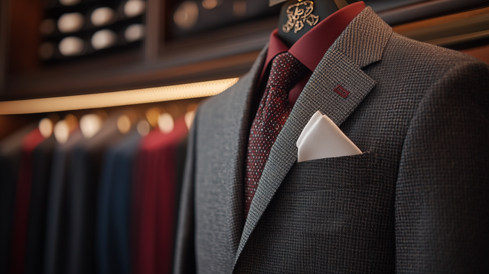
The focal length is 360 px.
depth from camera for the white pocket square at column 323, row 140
~450 mm.
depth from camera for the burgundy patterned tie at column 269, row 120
~543 mm.
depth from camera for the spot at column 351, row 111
~461 mm.
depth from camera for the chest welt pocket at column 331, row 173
~455 mm.
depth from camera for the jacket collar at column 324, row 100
~479 mm.
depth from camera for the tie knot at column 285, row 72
~551 mm.
